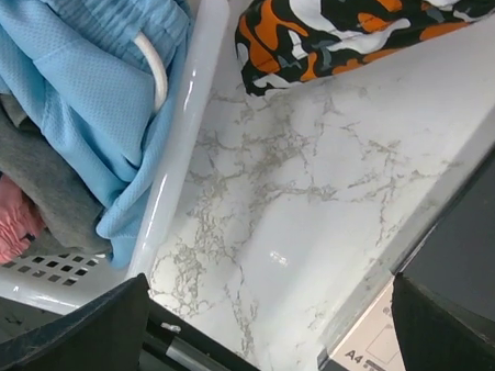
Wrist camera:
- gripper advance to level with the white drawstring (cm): 12
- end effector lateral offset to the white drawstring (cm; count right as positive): -6
